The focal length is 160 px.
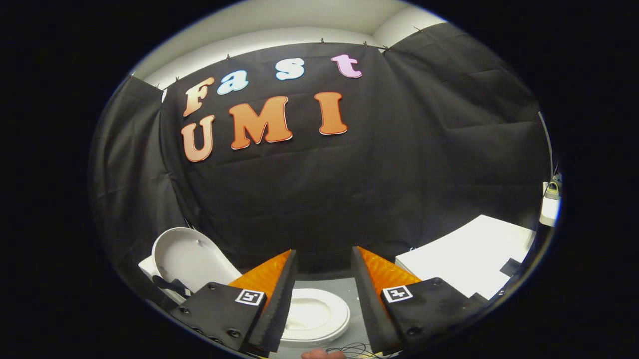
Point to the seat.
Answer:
[314,316]

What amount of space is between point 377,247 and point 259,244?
826mm

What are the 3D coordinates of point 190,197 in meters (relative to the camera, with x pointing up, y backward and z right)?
(-0.103, -0.962, -1.035)

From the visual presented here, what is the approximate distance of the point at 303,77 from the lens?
83.3 centimetres

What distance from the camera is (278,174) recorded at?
934 mm

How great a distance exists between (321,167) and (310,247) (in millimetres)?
601

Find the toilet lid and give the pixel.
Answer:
(192,259)

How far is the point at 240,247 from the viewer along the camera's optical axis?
1.024 meters

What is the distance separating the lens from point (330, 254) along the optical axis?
103.5 cm

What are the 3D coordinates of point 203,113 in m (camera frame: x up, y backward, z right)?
(0.604, -0.824, -0.864)

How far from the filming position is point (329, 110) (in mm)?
890

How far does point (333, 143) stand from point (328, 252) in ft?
2.662

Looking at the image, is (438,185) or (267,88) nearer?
(267,88)

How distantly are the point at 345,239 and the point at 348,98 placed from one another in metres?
1.044

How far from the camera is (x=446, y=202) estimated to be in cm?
94.9

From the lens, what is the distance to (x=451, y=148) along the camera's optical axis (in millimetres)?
833

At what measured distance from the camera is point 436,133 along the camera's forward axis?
0.861 m

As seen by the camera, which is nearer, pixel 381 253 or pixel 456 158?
pixel 456 158

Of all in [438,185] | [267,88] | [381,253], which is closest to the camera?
[267,88]
